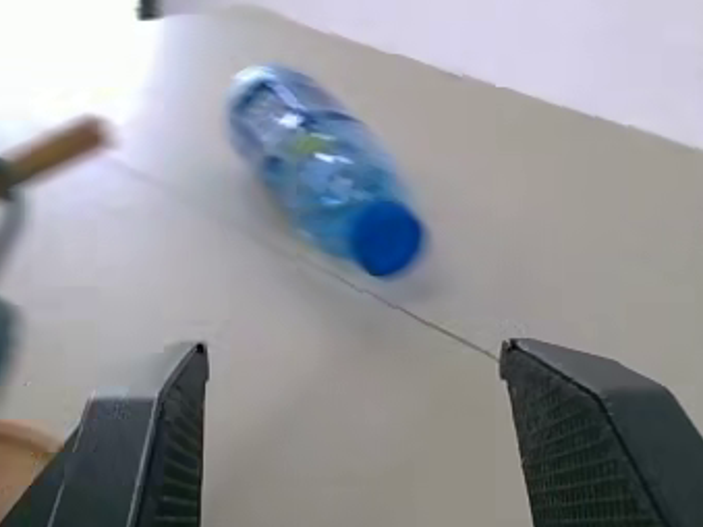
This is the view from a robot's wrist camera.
| the point at x=162, y=434 camera distance | 72 mm |
| closer to camera (the point at x=542, y=501 vs the point at x=139, y=451) | the point at x=139, y=451 |
| direct distance the point at x=411, y=349–the point at x=160, y=173 | 247 mm |
| the point at x=305, y=202 depth | 447 mm |
| camera proximity the point at x=361, y=355 vs the point at x=160, y=173 | the point at x=361, y=355 |
| measured depth of the point at x=411, y=349 | 413 mm |
